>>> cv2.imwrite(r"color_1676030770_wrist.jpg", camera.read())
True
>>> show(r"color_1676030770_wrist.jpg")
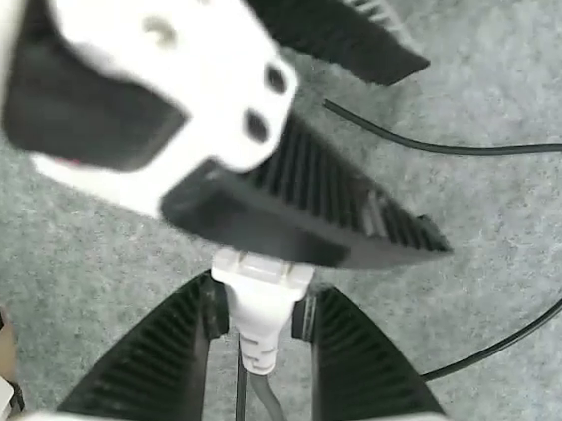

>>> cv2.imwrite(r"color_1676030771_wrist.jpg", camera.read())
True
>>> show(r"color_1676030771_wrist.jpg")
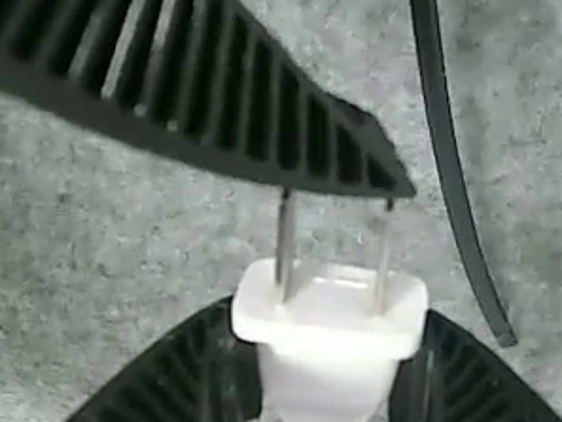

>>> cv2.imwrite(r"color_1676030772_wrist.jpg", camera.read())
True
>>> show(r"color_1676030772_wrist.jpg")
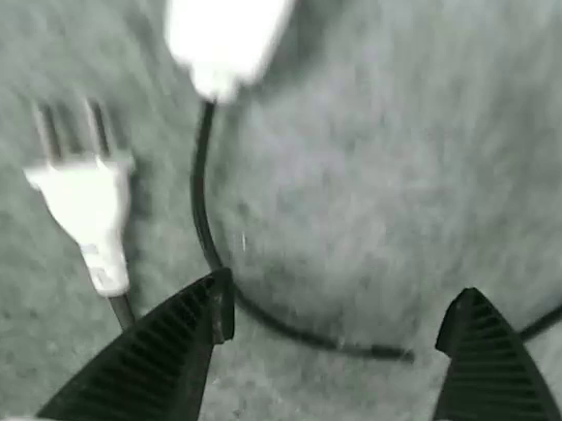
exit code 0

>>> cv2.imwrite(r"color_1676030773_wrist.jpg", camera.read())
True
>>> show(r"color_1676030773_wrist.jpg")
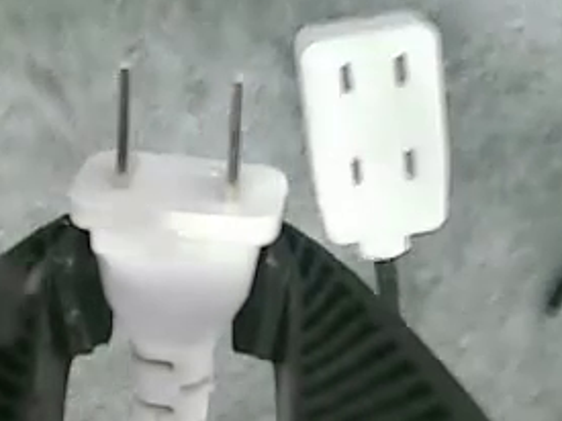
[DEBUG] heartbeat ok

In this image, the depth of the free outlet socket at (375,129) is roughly 20.5 cm.
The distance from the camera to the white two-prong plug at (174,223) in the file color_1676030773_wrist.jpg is 11.2 cm.
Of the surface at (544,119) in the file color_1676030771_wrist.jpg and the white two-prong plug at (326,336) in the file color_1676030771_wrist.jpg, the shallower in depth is the white two-prong plug at (326,336) in the file color_1676030771_wrist.jpg.
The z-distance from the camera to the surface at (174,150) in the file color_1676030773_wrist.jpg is 22.3 cm.
